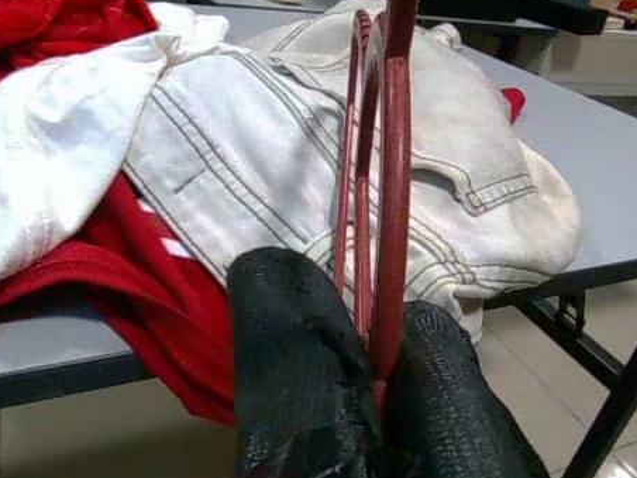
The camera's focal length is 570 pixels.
Depth of the point at [430, 82] from the viewer, in meters?
Answer:
0.320
Report the depth value at the point at [154, 54]. Report lengths in meters.
Answer:
0.276
How much greater is the camera distance to the point at [261, 43] than to the point at [186, 347], in meters?
Answer:
0.212
Depth reading at the point at [424, 339], in meters?
Answer:
0.074
What is the distance between the point at [430, 82] and the point at [186, 347], measured point to point, in meters?
Answer:
0.203
Tell me the distance from the viewpoint to the point at [47, 317]. Report lengths in meters.
Answer:
0.214
Guess how far the point at [198, 176] is from the lens. Report lengths in meters.
Answer:
0.242
